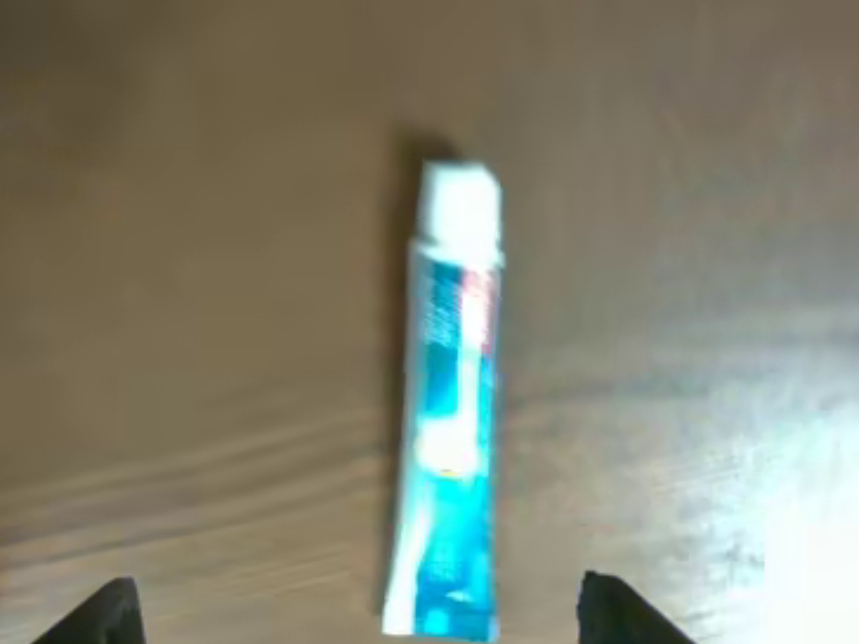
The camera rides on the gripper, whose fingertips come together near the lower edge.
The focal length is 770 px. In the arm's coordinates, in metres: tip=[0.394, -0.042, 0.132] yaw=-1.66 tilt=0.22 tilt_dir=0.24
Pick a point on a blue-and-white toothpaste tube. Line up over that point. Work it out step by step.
Blue-and-white toothpaste tube: pixel (454, 402)
Going straight down, the gripper lands at: (378, 362)
Gap right in the picture ≈ 0.021 m
Gap up in the picture ≈ -0.006 m
Picture right, in the arm's axes = (cos(yaw), sin(yaw)) = (cos(-1.66), sin(-1.66)) = (-0.089, -0.996)
Picture up, in the arm's axes = (-sin(yaw), cos(yaw)) = (0.996, -0.089)
Move = gap right × picture right + gap up × picture up = 0.021 × (-0.089, -0.996) + (-0.006) × (0.996, -0.089) = (-0.008, -0.020) m
Target = tip + move = (0.394, -0.042) + (-0.008, -0.020) = (0.386, -0.062) m
Length of the move = √((-0.008)² + (-0.020)²) = 0.022 m
Lined up already (within 0.02 m)? 0.022 ≥ 0.02, so no
